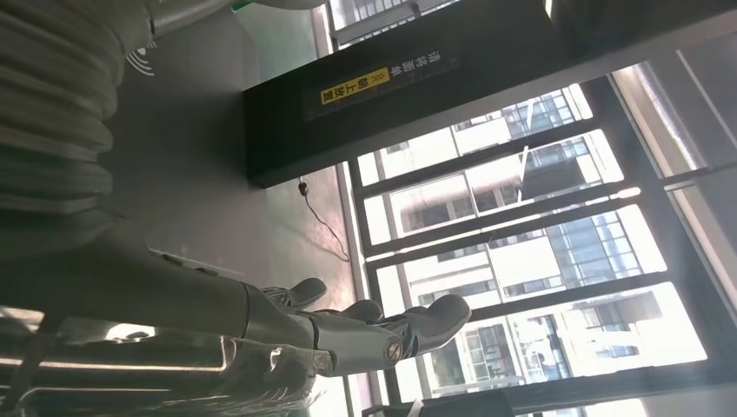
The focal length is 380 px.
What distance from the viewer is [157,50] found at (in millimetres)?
369
